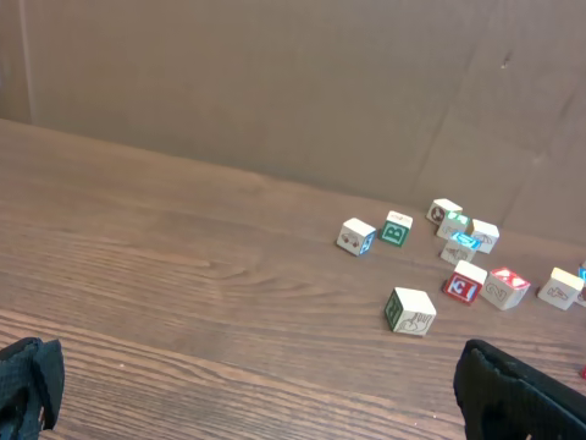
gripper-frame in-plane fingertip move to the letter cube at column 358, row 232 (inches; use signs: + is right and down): 5.0, 5.4
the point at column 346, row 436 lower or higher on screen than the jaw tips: lower
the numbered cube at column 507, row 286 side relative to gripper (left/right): right
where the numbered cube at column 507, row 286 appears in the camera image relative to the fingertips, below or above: above
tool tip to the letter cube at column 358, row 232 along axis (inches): 12.8
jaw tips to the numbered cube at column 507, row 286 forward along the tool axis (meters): 0.264
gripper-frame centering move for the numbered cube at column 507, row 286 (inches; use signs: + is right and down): 10.6, 6.5
